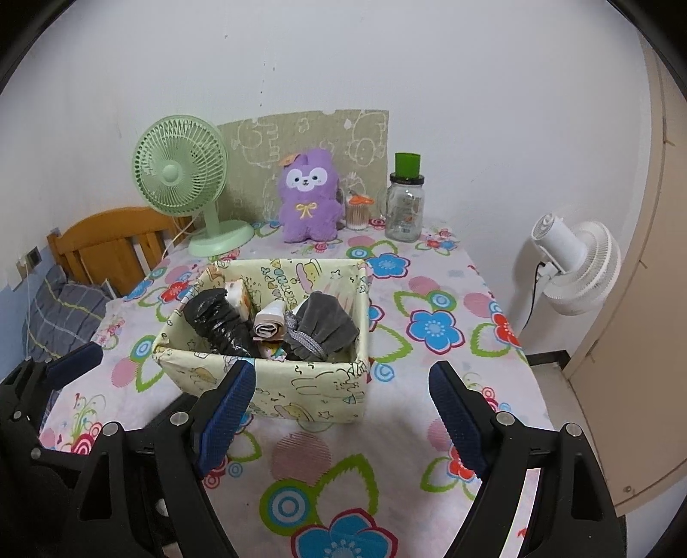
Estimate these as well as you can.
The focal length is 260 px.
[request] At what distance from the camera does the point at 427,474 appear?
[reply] approximately 7.6 inches
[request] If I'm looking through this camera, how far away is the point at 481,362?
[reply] approximately 11.4 inches
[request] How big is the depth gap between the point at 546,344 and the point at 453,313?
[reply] approximately 24.2 inches
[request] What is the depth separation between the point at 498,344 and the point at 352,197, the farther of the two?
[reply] approximately 9.9 inches
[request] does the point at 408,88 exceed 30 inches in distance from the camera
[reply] no
